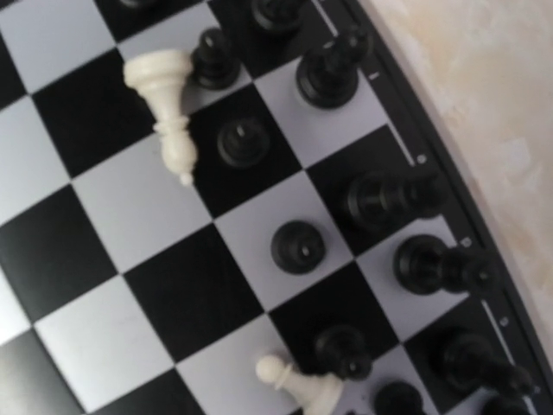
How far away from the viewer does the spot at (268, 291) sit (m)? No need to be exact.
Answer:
0.13 metres
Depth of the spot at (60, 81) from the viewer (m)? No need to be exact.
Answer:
0.13 metres
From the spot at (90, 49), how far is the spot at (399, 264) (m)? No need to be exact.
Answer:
0.12 metres
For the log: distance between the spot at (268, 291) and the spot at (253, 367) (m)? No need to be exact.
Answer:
0.02 metres
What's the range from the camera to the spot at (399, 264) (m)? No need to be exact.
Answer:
0.13 metres
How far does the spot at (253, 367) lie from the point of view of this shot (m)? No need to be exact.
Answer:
0.13 metres
